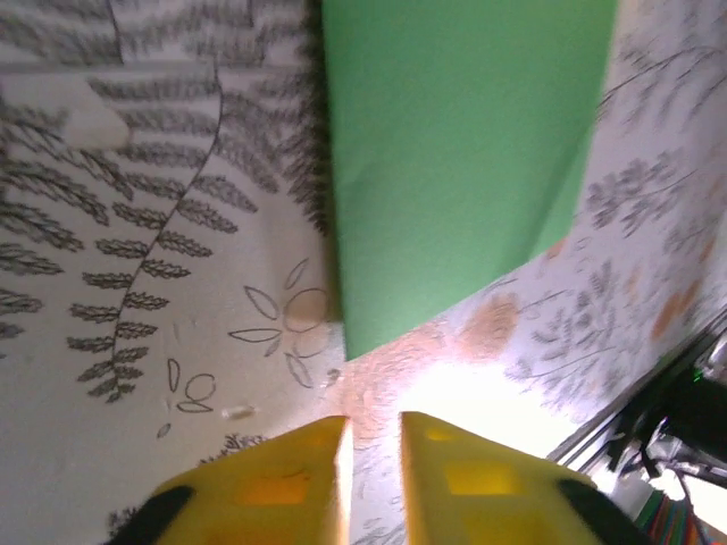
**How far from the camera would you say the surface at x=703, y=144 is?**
8.2 inches, roughly.

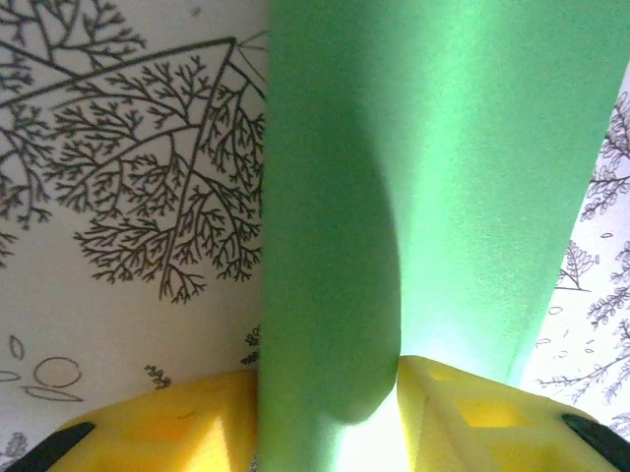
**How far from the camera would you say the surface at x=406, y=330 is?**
3.8 inches, roughly.

